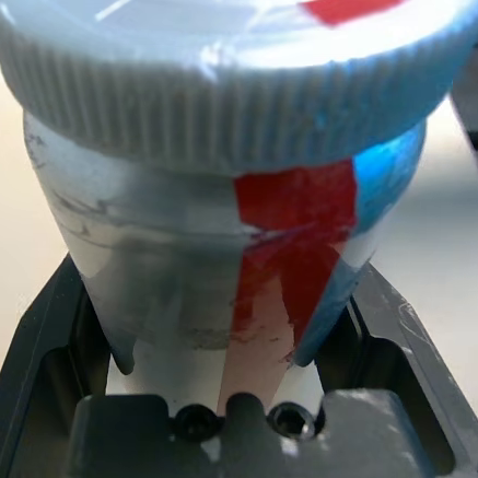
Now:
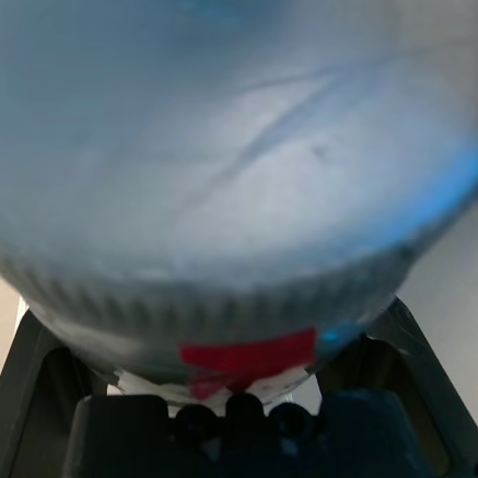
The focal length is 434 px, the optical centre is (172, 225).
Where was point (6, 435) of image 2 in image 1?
on the gripper
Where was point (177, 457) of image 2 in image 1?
on the gripper
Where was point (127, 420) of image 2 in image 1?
on the gripper
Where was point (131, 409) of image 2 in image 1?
on the gripper
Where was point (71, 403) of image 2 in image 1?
on the gripper
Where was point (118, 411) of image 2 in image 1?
on the gripper
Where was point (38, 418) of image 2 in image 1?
on the gripper
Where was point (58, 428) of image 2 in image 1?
on the gripper
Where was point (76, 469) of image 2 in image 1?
on the gripper
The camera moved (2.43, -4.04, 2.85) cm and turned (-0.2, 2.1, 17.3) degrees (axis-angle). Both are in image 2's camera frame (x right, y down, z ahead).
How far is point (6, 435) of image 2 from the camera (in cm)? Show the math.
Same point in image 1: it moves with the camera, so can't triangulate
Estimated depth: about 6.9 cm
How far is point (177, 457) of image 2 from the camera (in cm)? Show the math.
Same point in image 1: it moves with the camera, so can't triangulate
Estimated depth: about 5.6 cm
